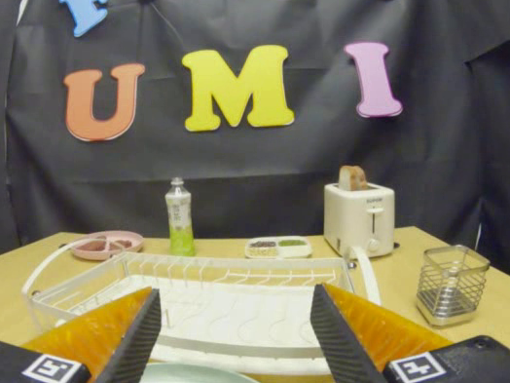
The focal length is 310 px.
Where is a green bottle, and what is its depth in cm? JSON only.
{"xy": [178, 218], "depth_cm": 72.7}
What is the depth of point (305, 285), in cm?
50.5
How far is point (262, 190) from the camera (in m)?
0.99
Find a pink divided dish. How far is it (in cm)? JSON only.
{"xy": [104, 244], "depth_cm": 79.0}
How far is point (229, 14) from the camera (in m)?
1.01
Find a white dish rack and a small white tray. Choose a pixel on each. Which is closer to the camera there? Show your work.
White dish rack: at (192, 291), depth ≈ 50.7 cm
Small white tray: at (278, 248), depth ≈ 73.6 cm
Compare the depths: 50.7 < 73.6
Answer: white dish rack
